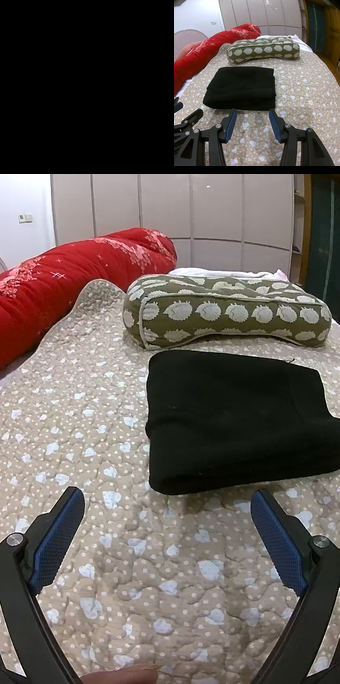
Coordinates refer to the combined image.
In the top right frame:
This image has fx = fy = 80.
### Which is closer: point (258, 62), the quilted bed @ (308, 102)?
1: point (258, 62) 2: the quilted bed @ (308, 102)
2

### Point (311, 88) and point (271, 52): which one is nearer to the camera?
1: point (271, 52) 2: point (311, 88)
2

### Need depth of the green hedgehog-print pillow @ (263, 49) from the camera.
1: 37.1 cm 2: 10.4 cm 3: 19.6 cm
1

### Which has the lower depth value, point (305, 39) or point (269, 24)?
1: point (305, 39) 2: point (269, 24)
2

